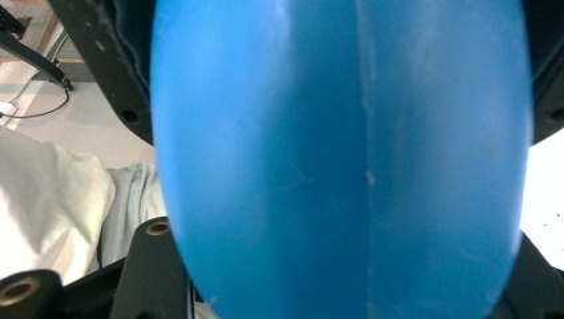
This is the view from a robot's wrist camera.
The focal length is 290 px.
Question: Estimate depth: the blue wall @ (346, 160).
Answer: 48 mm

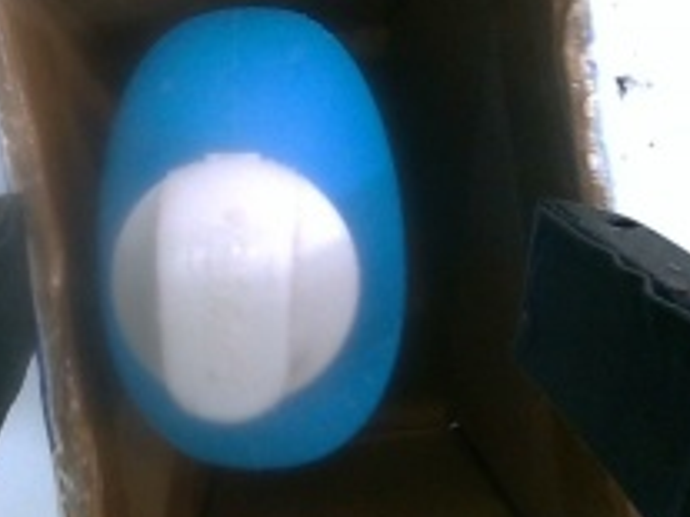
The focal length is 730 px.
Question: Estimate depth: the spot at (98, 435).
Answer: 131 mm

